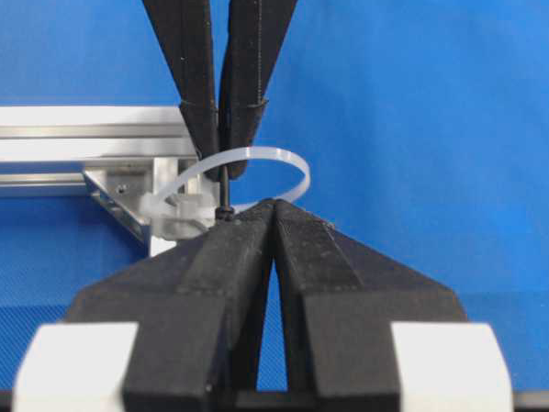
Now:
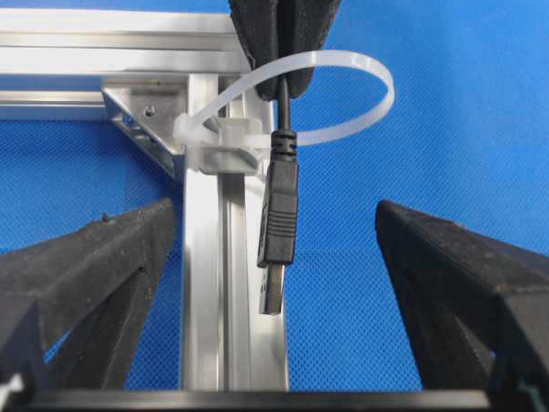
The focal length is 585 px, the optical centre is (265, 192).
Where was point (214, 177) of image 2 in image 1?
[173, 242]
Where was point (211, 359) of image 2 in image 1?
hidden
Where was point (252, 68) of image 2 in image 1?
[200, 159]
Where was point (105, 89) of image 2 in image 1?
[85, 172]
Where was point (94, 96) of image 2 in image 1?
[75, 176]
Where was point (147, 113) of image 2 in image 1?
[120, 190]
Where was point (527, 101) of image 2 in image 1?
[439, 168]
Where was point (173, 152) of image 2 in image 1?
[141, 223]
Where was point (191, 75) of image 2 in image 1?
[155, 159]
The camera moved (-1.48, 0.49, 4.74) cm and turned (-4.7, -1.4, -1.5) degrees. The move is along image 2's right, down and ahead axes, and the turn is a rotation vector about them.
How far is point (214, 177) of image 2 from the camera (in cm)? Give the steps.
Match in image 1: (173, 242)
Lens distortion: small
With the camera's turn undone = (173, 242) rotated by (4.7, 1.4, 1.5) degrees = (187, 192)
Parallax in x = 187 - 214 = -27 px
Pixels from centre = 187 - 265 = -78 px
Depth = (focal length × move right - pixels from centre × move ahead) / parallax = (585 × (-1.48) - (-78) × 4.74) / (-27) = (-865.8 - (-369.72)) / (-27) = -496.08 / (-27) = 18.4 cm
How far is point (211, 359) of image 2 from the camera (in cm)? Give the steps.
Match in image 1: hidden, so can't triangulate
Estimated depth ≈ 15.7 cm
